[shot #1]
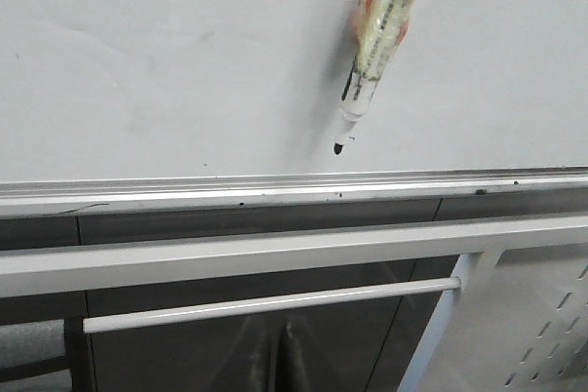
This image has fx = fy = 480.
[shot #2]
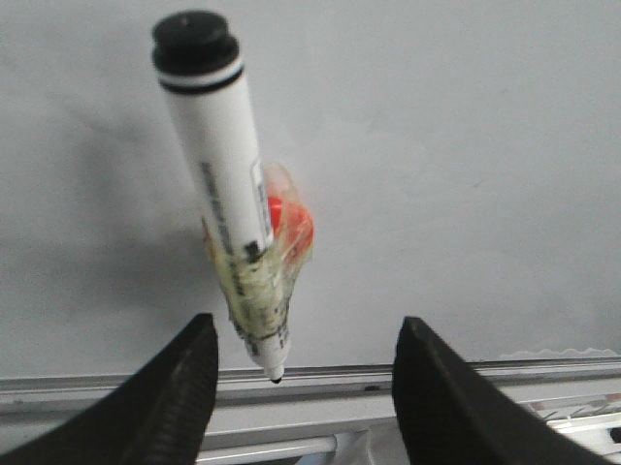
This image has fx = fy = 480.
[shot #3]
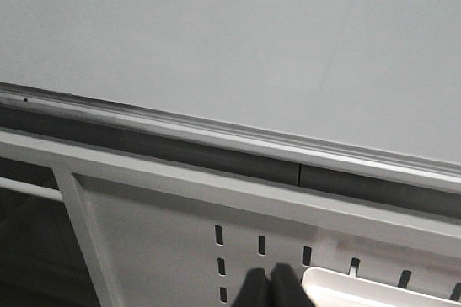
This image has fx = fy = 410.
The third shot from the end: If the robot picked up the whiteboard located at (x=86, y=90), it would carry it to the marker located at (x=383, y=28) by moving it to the right in the frame.
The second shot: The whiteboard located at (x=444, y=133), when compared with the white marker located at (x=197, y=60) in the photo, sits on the right.
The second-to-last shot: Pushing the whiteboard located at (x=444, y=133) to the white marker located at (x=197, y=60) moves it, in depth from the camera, closer
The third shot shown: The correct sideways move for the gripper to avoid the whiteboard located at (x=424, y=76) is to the left.
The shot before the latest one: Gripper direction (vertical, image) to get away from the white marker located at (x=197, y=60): down.
